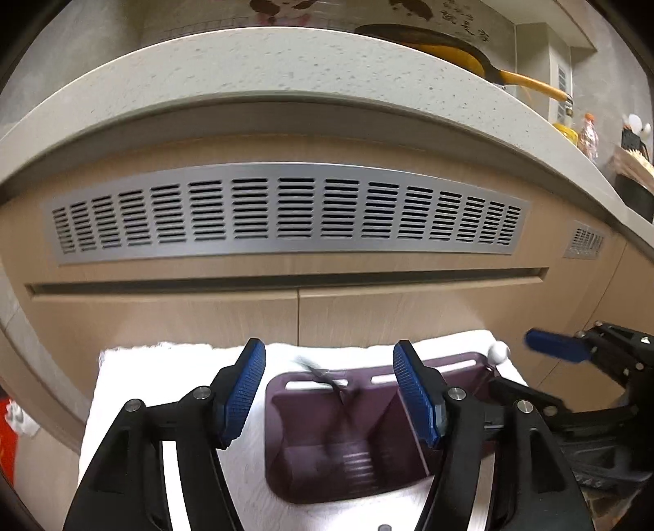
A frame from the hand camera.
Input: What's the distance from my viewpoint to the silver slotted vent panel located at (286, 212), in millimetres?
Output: 200 mm.
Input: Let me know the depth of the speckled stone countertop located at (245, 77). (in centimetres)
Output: 11.7 cm.
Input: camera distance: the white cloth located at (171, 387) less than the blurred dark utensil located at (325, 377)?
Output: No.
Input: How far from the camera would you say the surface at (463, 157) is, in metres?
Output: 0.196 m.
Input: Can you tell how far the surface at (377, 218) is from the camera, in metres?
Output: 0.219 m.
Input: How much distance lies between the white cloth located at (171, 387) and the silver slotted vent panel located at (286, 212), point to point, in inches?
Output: 9.1 in.
